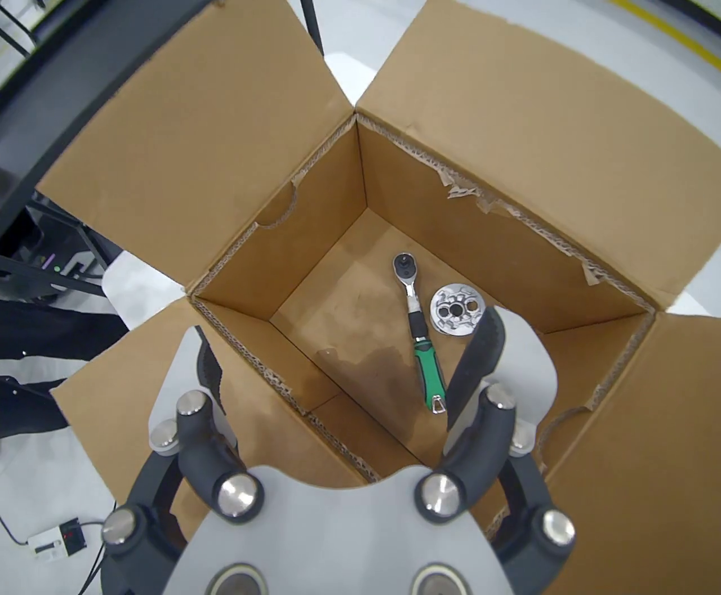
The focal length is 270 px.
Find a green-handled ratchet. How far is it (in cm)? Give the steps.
Position in the image: (419, 333)
Endpoints: (402, 253), (439, 413)
Size in pixels = √((439 − 402)² + (413 − 253)²) = 164 px
Physical size ≈ 20.0 cm
Depth = focal length × physical size ÷ size in pixels = 270 × 20.0 ÷ 164 = 32.9 cm
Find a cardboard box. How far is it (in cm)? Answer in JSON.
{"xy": [507, 140], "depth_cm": 20.9}
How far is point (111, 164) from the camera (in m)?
0.180
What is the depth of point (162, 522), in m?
0.068
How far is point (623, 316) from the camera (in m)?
0.212
